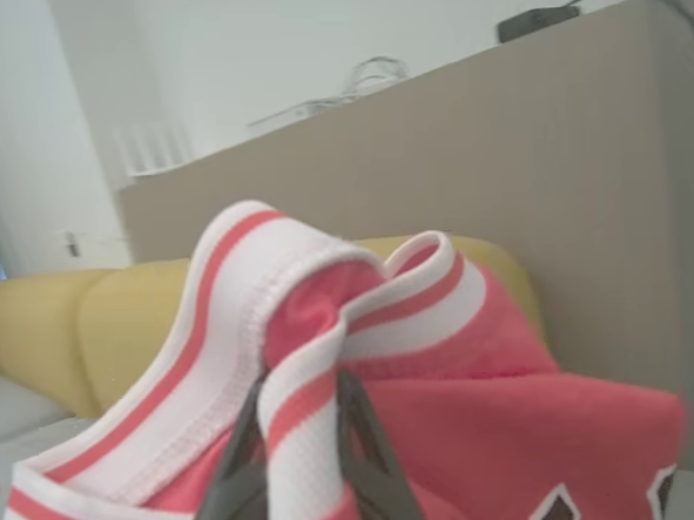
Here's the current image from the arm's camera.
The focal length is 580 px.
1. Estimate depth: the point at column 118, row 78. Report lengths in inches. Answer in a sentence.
The range from the camera to the point at column 118, row 78 is 64.6 in.
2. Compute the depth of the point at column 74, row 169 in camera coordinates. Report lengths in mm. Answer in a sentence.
The distance from the camera to the point at column 74, row 169 is 1731 mm.
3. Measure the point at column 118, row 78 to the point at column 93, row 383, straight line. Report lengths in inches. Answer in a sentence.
The actual distance between the point at column 118, row 78 and the point at column 93, row 383 is close to 34.7 in.
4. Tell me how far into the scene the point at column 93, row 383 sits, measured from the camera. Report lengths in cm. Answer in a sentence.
Looking through the camera, the point at column 93, row 383 is about 135.0 cm away.
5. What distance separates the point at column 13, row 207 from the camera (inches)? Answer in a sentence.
Measured from the camera, the point at column 13, row 207 is 89.4 in away.
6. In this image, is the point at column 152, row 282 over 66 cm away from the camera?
yes
